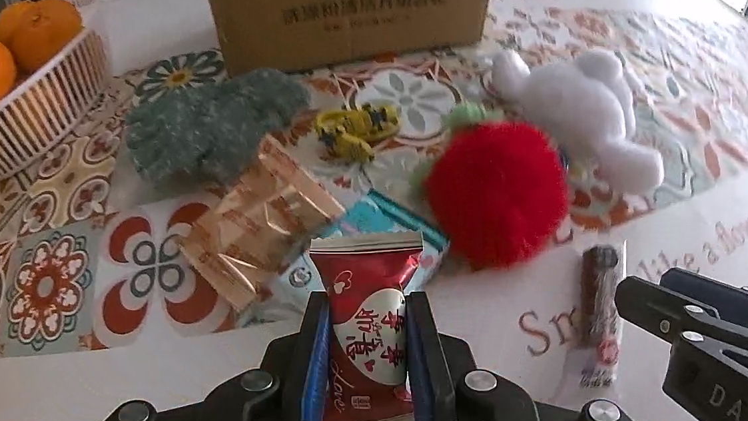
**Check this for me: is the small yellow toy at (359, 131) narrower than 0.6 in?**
nope

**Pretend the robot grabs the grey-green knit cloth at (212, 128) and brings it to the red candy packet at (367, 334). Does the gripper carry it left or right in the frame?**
right

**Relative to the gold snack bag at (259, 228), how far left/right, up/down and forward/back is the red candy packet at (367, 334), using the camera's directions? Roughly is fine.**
right 2 in / down 1 in / back 4 in

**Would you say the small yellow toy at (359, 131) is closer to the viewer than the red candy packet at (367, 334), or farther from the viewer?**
farther

